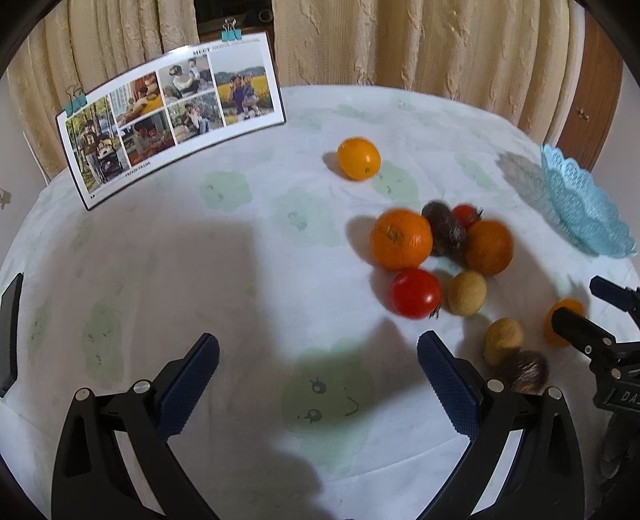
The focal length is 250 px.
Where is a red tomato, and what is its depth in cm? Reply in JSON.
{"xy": [416, 291], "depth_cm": 12.0}
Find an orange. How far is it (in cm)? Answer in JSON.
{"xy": [401, 239], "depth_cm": 13.1}
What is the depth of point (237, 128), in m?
0.27
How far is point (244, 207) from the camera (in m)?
0.19
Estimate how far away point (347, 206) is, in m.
0.19
